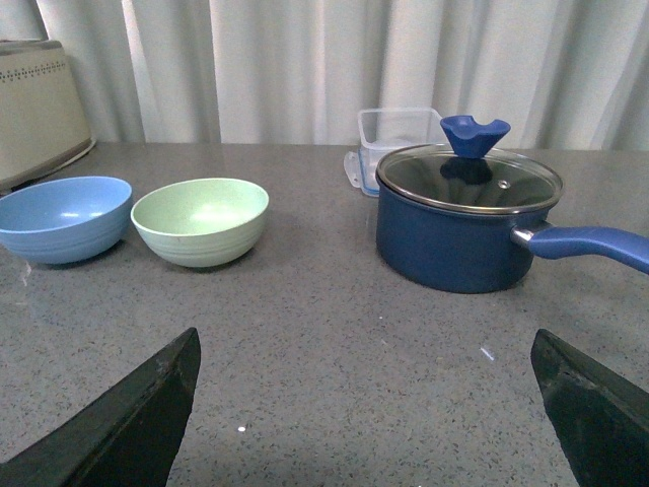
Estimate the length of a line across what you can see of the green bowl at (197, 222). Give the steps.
Physical size: about 12.5 cm
Edges: (133, 222), (265, 222)
Apparent size = 265 - 133 = 132 px
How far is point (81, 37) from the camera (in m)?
0.682
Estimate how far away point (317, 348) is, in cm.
31.0
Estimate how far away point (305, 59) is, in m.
0.703
